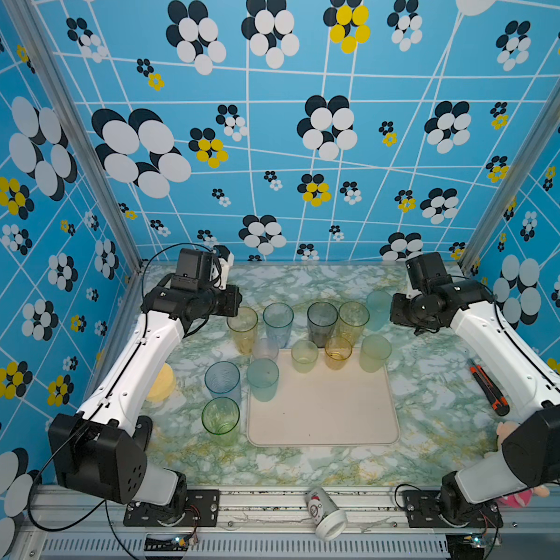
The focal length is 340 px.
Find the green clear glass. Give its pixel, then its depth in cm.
(224, 433), 72.5 cm
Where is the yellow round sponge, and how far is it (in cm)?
(162, 385), 91.4 cm
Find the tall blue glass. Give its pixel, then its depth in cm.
(276, 315), 97.2 cm
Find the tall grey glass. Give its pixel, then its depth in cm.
(322, 315), 98.3 cm
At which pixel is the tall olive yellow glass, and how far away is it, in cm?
(352, 325), 90.2 cm
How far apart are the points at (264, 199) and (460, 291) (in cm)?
67.9
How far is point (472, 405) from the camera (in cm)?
89.8
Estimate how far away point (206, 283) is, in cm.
64.1
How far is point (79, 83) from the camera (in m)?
0.82
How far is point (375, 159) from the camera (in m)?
0.98
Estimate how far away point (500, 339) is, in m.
0.50
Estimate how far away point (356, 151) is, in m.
0.95
